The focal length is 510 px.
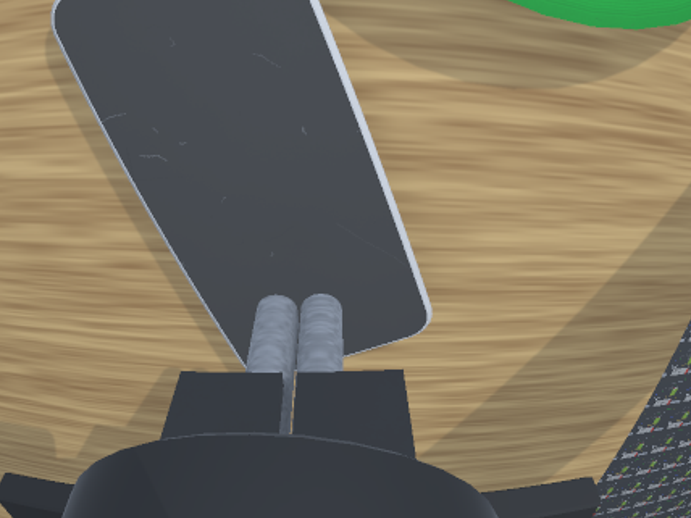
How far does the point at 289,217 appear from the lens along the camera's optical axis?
15.0 cm

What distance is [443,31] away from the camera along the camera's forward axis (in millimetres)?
131

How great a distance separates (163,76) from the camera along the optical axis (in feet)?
0.414

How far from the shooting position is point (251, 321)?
0.560 ft

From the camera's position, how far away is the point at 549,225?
6.50 inches

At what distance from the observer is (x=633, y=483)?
1866 millimetres

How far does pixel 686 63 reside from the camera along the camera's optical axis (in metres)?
0.135

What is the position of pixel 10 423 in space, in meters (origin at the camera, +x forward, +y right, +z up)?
(0.214, -0.169, -0.086)

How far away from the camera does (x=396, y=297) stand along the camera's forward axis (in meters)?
0.168

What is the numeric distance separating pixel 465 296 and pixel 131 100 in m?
0.127

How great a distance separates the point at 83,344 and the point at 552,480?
244 millimetres

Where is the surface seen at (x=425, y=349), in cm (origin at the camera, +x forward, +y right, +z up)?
(19.2, 3.0, -3.4)
